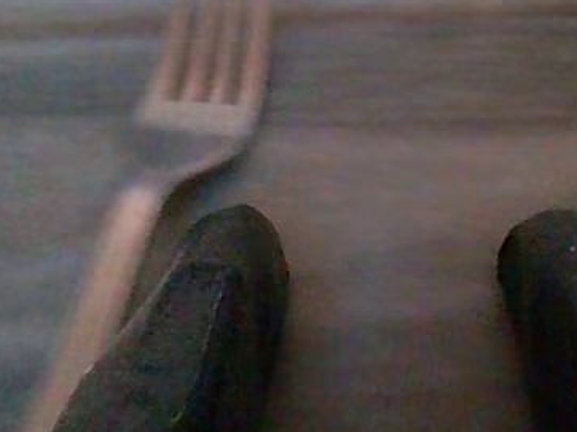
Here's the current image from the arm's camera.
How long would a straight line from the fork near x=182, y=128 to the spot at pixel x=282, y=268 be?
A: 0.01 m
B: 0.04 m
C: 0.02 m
B: 0.04 m
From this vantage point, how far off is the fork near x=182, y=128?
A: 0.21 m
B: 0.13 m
B: 0.13 m
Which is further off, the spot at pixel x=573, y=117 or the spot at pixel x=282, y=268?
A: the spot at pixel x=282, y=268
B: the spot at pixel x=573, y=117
B: the spot at pixel x=573, y=117
